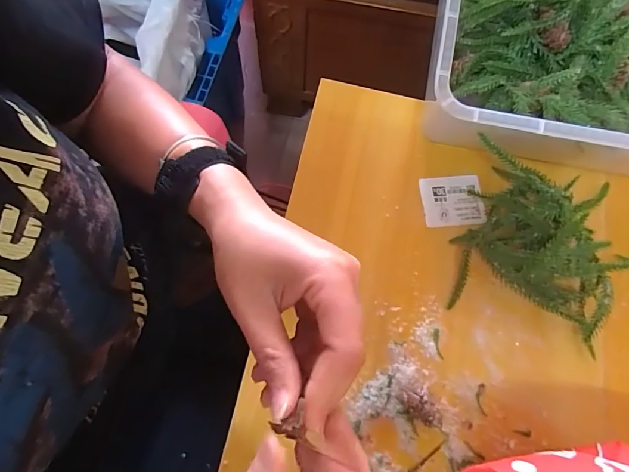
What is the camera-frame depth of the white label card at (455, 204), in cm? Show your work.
Edge pixels: (421, 202), (483, 202)
True size parallel to the image plane ≈ 6.0 cm
Size in the image = 483 − 421 = 62 px
Focal length ≈ 410 px
Distance = focal length × true size / size in the image = 410 × 6.0 / 62 = 39.7 cm
